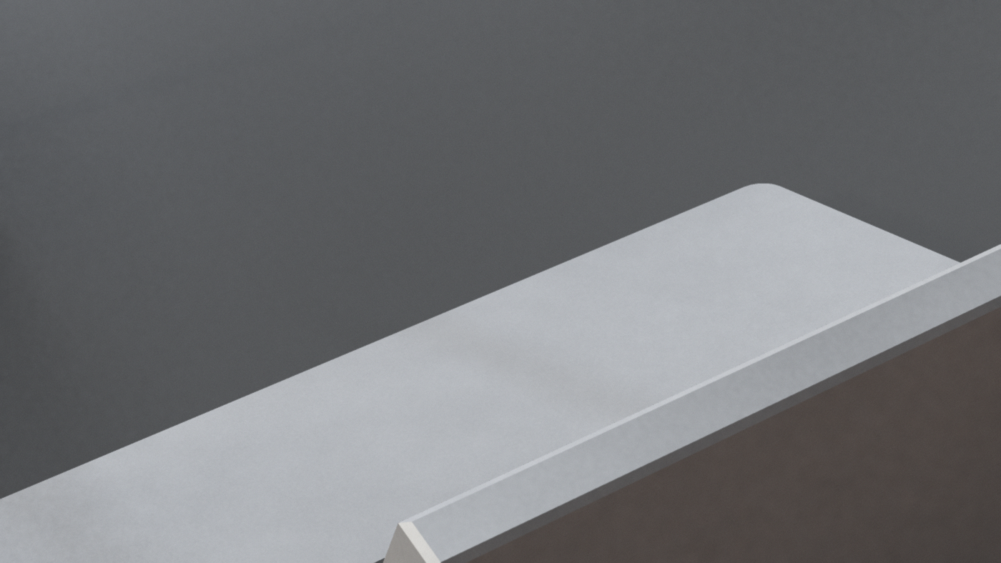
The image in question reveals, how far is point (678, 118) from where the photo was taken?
2.885ft

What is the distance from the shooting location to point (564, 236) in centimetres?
80.9

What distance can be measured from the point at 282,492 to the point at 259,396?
51mm

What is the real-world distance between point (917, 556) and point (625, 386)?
0.276 metres

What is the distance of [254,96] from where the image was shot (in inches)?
36.58

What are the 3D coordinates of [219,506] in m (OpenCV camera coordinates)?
(-0.069, 0.055, 0.664)

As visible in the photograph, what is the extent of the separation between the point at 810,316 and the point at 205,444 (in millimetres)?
164

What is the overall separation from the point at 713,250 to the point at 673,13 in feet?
0.707

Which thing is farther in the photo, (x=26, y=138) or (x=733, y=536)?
(x=26, y=138)

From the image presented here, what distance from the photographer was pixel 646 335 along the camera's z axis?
0.723 m

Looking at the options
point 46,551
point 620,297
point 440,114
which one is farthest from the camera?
point 440,114

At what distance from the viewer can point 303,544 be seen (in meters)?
0.645

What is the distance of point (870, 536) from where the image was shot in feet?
1.315

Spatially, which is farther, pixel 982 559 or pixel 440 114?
pixel 440 114

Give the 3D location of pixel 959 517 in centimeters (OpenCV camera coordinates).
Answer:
(7.1, 3.7, 42.2)

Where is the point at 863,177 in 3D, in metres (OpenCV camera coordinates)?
(0.110, -0.032, 0.826)

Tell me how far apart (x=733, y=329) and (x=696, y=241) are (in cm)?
5.5

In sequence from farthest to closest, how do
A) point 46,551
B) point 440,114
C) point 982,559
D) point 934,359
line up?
point 440,114 > point 46,551 > point 982,559 > point 934,359

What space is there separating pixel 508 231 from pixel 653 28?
0.532 feet

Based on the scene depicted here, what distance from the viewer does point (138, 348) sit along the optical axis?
30.31 inches

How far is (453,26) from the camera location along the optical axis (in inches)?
38.21

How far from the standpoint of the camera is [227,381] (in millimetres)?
747

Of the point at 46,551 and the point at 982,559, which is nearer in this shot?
the point at 982,559
